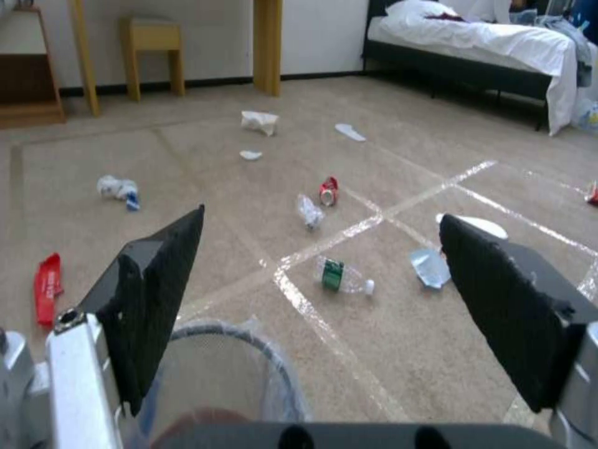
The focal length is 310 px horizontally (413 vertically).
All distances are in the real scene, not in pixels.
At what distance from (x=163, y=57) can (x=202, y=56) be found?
32.6 centimetres

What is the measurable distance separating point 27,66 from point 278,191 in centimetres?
145.0

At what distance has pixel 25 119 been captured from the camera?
1.59 meters

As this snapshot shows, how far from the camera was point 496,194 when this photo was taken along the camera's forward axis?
4.792ft

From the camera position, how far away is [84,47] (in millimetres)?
1685

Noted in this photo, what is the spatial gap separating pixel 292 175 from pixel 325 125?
0.75 metres

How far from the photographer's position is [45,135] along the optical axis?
4.970 feet

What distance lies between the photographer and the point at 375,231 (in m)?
1.13

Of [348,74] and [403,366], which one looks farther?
[348,74]

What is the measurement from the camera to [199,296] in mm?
811

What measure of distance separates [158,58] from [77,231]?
168.1 cm

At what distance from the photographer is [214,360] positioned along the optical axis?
15.48 inches

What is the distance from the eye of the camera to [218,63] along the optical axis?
103.46 inches

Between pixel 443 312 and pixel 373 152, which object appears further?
pixel 373 152

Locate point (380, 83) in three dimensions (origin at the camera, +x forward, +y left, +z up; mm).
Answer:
(3405, -917, 1165)

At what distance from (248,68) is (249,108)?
0.75 metres

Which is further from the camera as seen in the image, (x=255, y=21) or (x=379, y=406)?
(x=255, y=21)

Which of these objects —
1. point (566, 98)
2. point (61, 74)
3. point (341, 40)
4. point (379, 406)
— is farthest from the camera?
point (341, 40)

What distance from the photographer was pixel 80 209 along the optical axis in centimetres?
106.8

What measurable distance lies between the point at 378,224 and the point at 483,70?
7.469 ft

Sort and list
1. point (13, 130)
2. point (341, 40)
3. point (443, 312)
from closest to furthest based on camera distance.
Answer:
point (443, 312) < point (13, 130) < point (341, 40)

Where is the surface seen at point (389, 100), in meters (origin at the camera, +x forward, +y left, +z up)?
(2.797, -0.833, 0.841)

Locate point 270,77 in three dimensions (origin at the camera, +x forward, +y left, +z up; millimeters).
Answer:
(2543, 244, 909)
